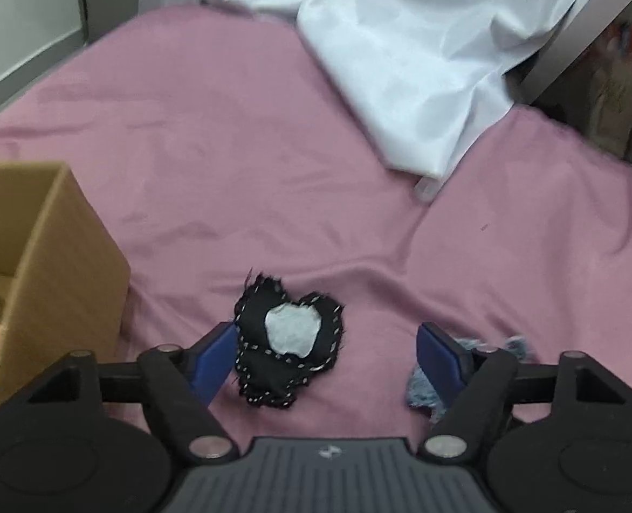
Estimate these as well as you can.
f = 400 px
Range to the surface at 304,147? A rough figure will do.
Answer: Around 11 in.
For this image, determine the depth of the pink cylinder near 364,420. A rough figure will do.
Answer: Can't see any pink cylinder.
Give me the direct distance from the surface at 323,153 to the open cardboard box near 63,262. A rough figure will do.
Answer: Around 8 in.
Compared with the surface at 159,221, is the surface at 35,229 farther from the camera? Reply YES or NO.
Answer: NO.
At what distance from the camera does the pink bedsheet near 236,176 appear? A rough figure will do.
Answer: Around 10 in.
